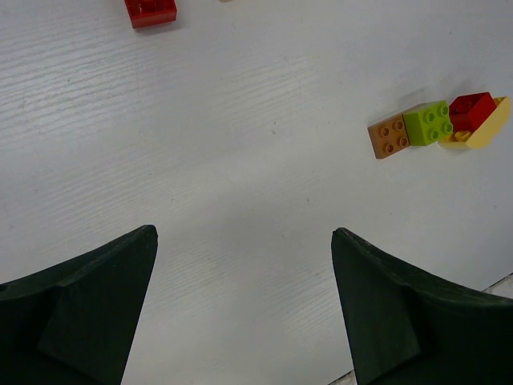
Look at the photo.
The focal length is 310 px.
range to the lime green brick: 0.272 meters.
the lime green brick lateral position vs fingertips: 0.158 meters right.
